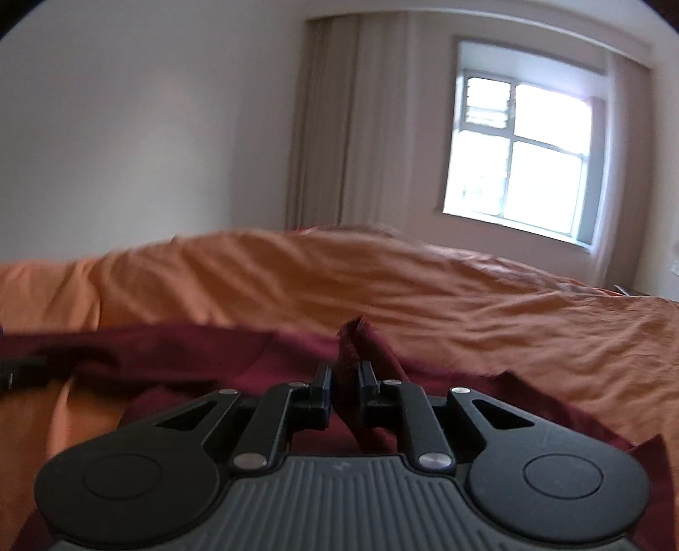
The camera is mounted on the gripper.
Prompt: Estimate how far from the lens the surface at (314, 33) is. Give it in meters. Format: JSON
Response: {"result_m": 2.21}

Prompt: what is distance between the surface at (159, 385) and the surface at (414, 334)
Give it in meters. Format: JSON
Response: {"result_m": 0.30}

Prompt: Tell me how far into the scene the surface at (599, 238) sits, measured from the camera. Give it in meters. Format: JSON
Response: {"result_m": 1.88}

Prompt: What's the front-to-back distance from the surface at (133, 360) to the surface at (215, 212), relative to the camera, in meters? Format: JSON
Response: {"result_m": 1.82}

Prompt: Which is the far one, the surface at (414, 334) or the surface at (159, 385)? Format: JSON
Response: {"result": "surface at (414, 334)"}

Prompt: Need depth of the surface at (367, 129) from the camera. Give it in meters. Format: JSON
Response: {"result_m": 2.41}

Prompt: Estimate the distance that separates the surface at (599, 238) and the surface at (215, 212). Give it in meters. Format: JSON
Response: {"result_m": 2.97}

